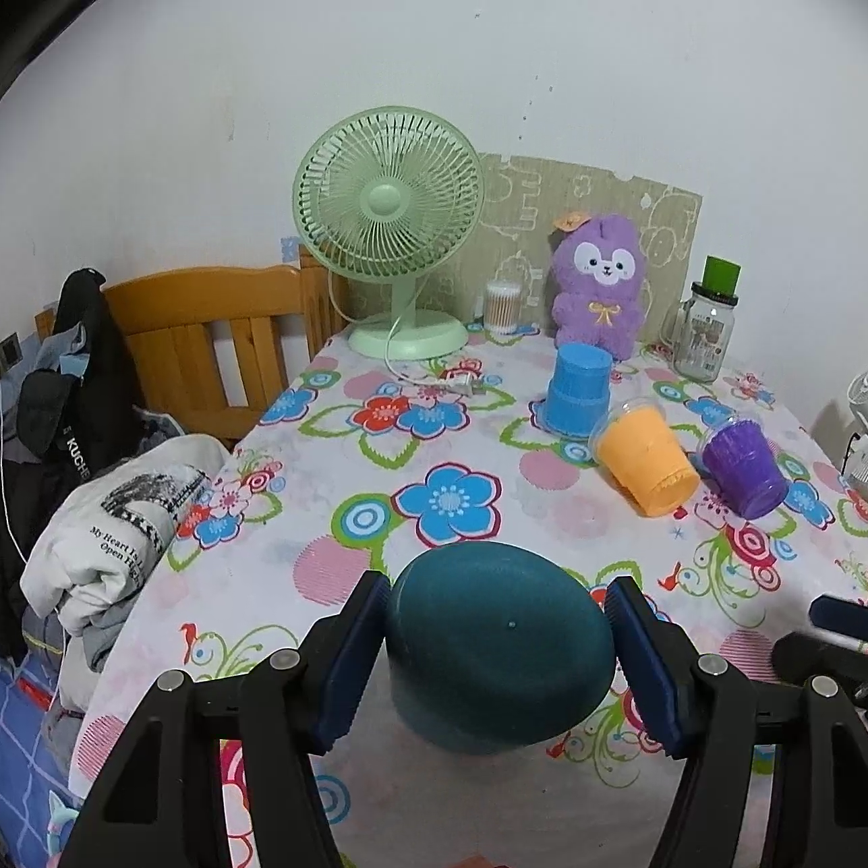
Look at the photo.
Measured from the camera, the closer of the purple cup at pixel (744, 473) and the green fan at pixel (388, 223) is the purple cup.
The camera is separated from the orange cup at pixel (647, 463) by 30.7 centimetres.
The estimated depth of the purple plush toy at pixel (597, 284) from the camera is 52.9 centimetres.
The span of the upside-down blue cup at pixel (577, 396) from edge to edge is 6.0 centimetres.
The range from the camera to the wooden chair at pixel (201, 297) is 56.8 centimetres.
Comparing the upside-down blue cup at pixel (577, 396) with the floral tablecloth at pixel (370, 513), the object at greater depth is the upside-down blue cup.
